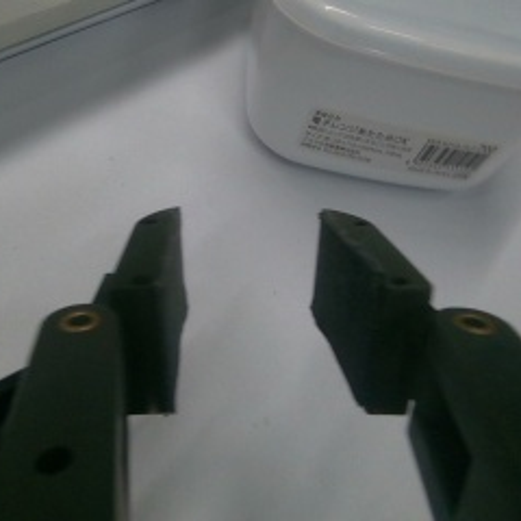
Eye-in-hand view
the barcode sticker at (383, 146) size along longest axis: 6.6 cm.
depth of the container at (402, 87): 14.7 cm.
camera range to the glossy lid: 14.0 cm.
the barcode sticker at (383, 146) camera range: 16.8 cm.
